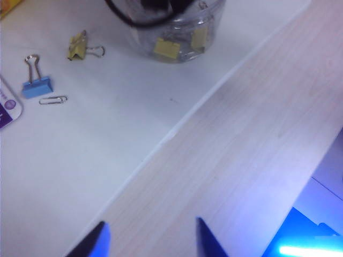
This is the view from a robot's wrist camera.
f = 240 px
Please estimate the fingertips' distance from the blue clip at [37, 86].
Around 212 mm, I'd say.
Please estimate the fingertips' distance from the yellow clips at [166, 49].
Around 211 mm, I'd say.
